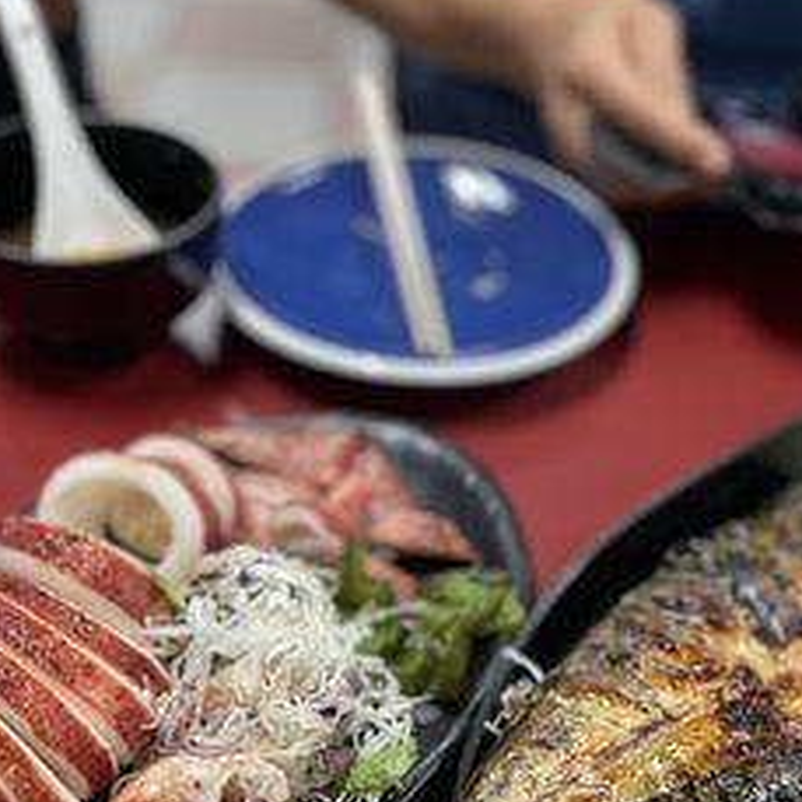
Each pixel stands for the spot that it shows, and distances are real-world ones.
* **straight-line distance the spot at column 162, row 369 to the spot at column 758, row 733:** 29 cm
* **measured depth of the blue ceramic plate near column 478, row 250:** 76 cm
* **the spot at column 523, row 264 distance from lens:** 75 cm
* **the spot at column 162, row 369 camera depth:** 71 cm
